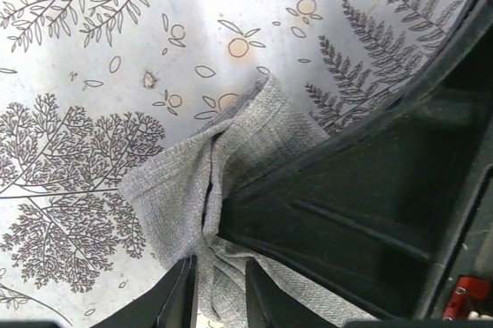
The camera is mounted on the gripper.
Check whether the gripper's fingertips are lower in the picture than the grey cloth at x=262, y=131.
yes
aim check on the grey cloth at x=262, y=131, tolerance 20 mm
no
